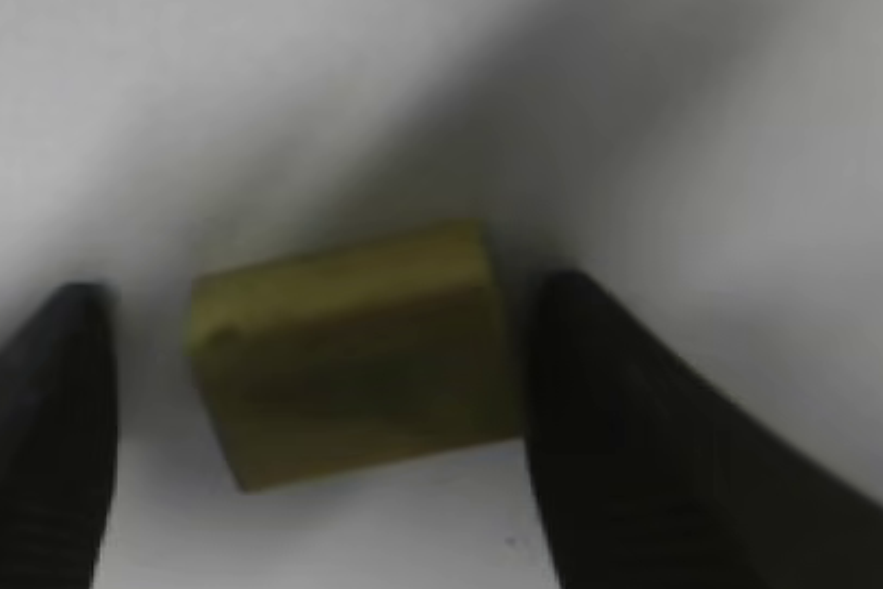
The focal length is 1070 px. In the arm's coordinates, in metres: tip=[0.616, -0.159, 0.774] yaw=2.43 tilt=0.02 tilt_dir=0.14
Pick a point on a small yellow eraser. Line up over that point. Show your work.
Small yellow eraser: pixel (353, 353)
Where the gripper would land: (324, 366)
Error right in the picture ~ 0.003 m
Error up in the picture ~ 0.010 m
Picture right, in the arm's axes = (cos(yaw), sin(yaw)) = (cos(2.43), sin(2.43)) = (-0.757, 0.653)
Picture up, in the arm's axes = (-sin(yaw), cos(yaw)) = (-0.653, -0.757)
Move = error right * picture right + error up * picture up = 0.003 * (-0.757, 0.653) + 0.010 * (-0.653, -0.757) = (-0.009, -0.006) m
Target = tip + move = (0.616, -0.159) + (-0.009, -0.006) = (0.607, -0.165) m
Length of the move = sqrt((-0.009)**2 + (-0.006)**2) = 0.011 m
Lined up already (within 0.02 m)? 0.011 < 0.02, so yes
